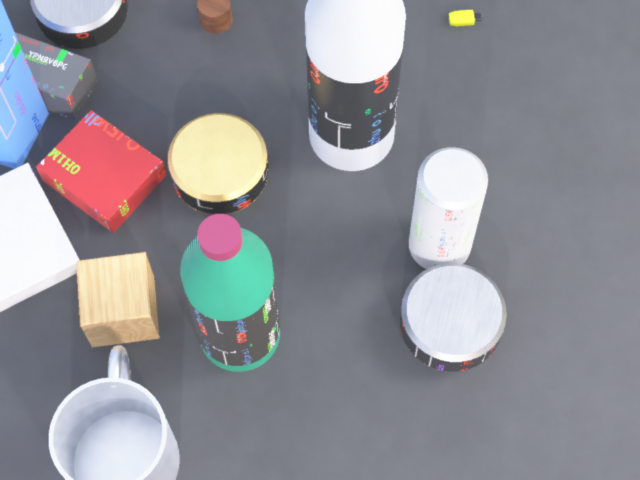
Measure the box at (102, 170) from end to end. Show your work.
Actual size ≈ 8.7 cm
Edge pixels: (62, 140), (142, 200)
Apparent size = √((142 − 62)² + (200 − 140)²) = 100 px
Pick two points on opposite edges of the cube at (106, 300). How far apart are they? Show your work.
Actual size ≈ 6.2 cm
Edge pixels: (79, 304), (155, 295)
Apparent size = √((155 − 79)² + (304 − 295)²) = 77 px
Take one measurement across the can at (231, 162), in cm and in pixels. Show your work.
Actual size ≈ 8.3 cm
Edge pixels: (169, 167), (267, 160)
Apparent size = √((267 − 169)² + (167 − 160)²) = 98 px
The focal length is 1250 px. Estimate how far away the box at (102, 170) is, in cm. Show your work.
Distance = focal length × actual size ÷ apparent size = 1250 × 8.7 ÷ 100 = 108.8 cm
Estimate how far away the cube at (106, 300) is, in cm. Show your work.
Distance = focal length × actual size ÷ apparent size = 1250 × 6.2 ÷ 77 = 100.6 cm
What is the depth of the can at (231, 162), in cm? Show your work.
Distance = focal length × actual size ÷ apparent size = 1250 × 8.3 ÷ 98 = 105.9 cm
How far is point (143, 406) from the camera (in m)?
0.982
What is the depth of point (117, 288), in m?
0.996
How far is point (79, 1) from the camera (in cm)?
113.0
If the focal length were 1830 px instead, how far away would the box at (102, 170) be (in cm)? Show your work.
Distance = focal length × actual size ÷ apparent size = 1830 × 8.7 ÷ 100 = 159.2 cm
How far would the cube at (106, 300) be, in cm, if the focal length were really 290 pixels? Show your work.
Distance = focal length × actual size ÷ apparent size = 290 × 6.2 ÷ 77 = 23.4 cm
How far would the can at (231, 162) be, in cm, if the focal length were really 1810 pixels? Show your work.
Distance = focal length × actual size ÷ apparent size = 1810 × 8.3 ÷ 98 = 153.3 cm
